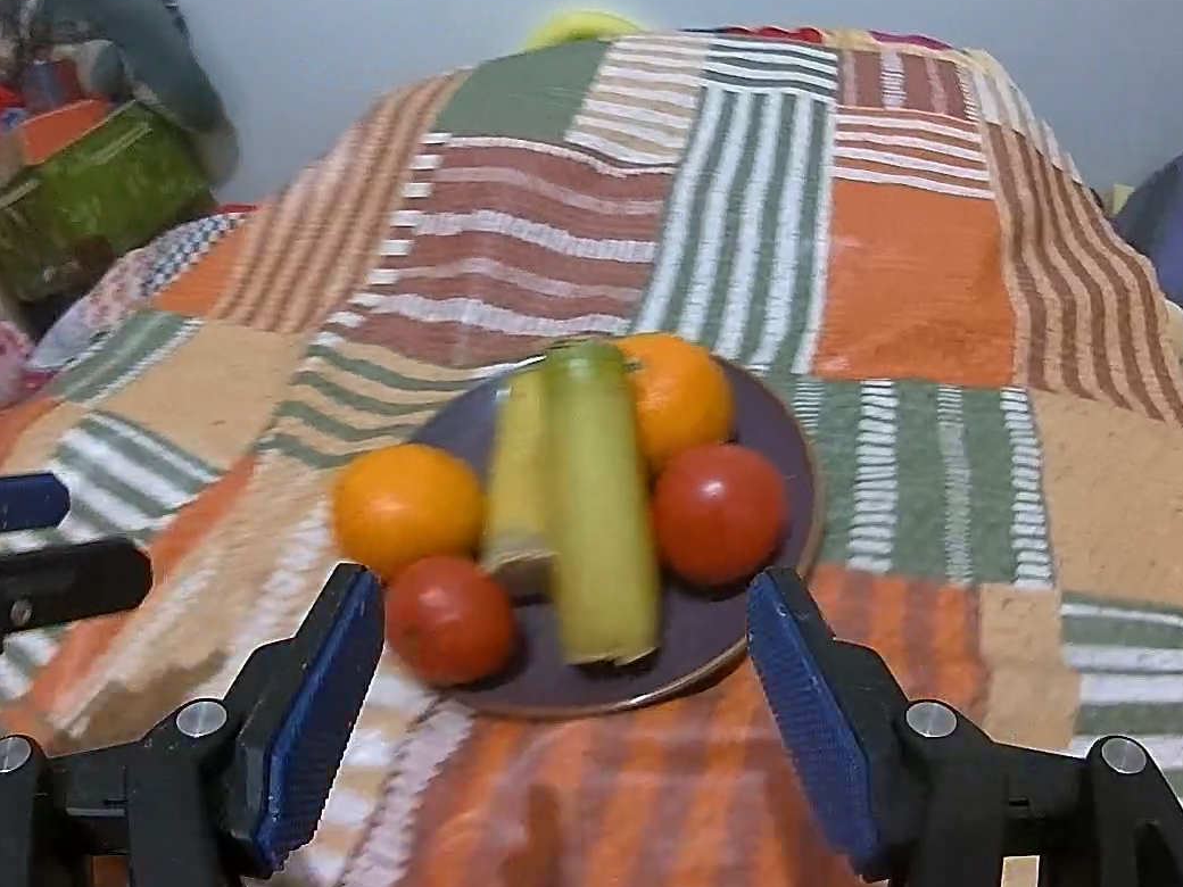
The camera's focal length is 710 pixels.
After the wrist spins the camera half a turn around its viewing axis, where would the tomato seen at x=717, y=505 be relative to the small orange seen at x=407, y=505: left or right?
left

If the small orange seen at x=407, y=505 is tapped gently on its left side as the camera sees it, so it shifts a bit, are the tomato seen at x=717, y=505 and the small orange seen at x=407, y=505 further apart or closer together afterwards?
closer together

